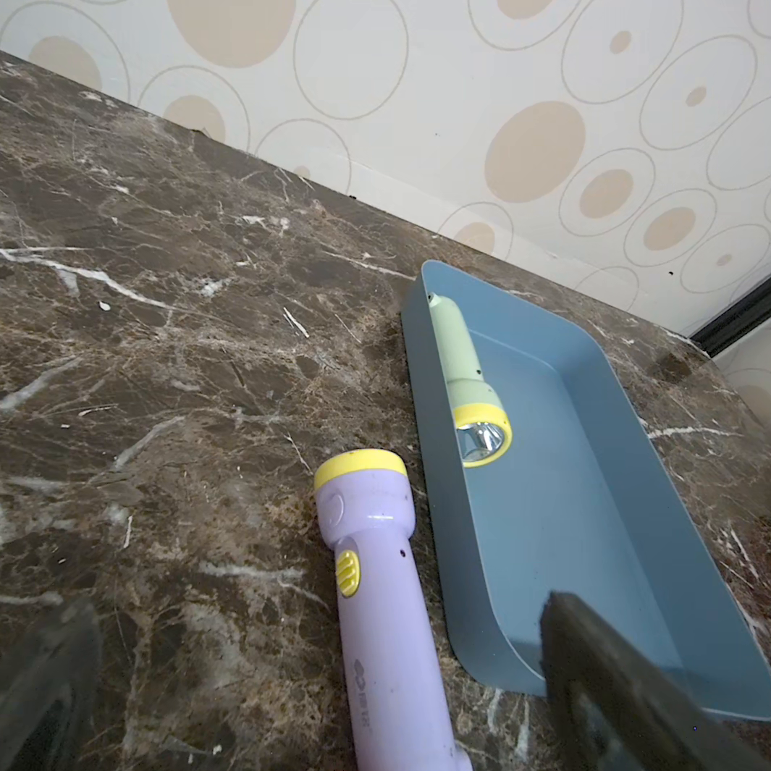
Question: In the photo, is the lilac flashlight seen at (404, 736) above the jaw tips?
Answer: No.

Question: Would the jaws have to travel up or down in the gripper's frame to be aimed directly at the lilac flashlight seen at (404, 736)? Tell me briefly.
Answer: It's down.

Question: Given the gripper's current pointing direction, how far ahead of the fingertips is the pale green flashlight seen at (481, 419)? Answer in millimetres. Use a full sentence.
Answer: Along the tool axis, the pale green flashlight seen at (481, 419) sits beyond the tool tip by 172 millimetres.

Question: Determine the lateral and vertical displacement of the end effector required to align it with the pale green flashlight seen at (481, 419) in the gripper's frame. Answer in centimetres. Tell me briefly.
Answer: You'd move 9.4 centimetres to the right and 7.3 centimetres down.

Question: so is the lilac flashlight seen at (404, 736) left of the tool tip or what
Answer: No.

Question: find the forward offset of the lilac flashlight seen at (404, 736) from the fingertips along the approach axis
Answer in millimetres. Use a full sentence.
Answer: Moving straight along its axis, the tool tip reaches the level of the lilac flashlight seen at (404, 736) after 32 millimetres.

